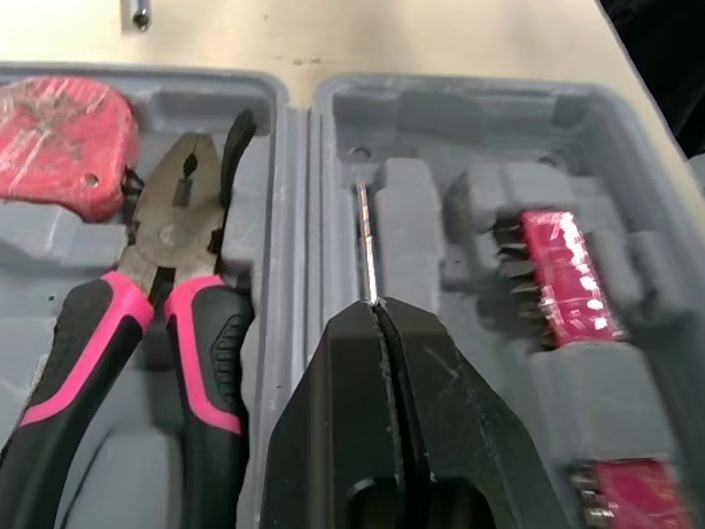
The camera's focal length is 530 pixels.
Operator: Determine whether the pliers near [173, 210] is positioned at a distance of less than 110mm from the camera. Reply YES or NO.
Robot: NO
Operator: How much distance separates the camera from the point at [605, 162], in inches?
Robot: The camera is 7.5in from the point at [605, 162].
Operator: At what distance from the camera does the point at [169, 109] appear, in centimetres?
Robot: Around 19.0cm.
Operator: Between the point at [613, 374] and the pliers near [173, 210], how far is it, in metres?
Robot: Looks like 0.128m.
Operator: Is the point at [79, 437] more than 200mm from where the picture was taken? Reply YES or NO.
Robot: NO
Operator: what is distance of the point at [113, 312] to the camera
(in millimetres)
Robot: The depth is 129mm.
